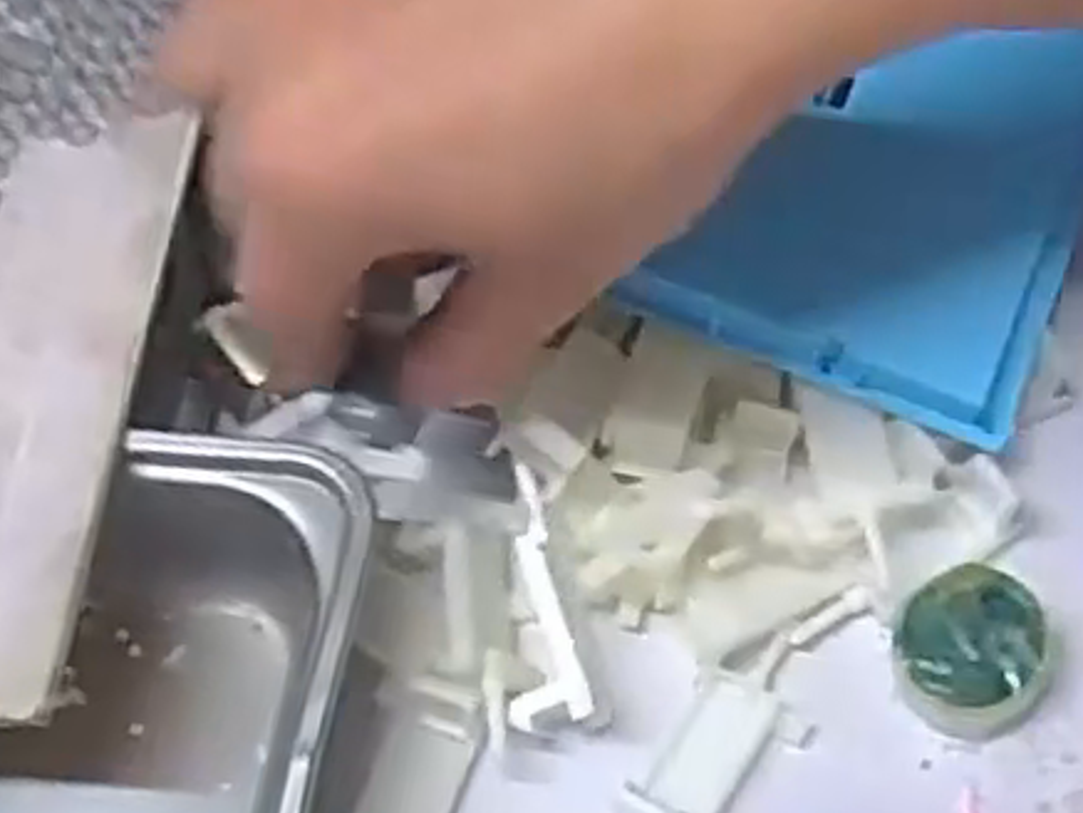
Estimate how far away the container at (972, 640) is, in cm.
33.6
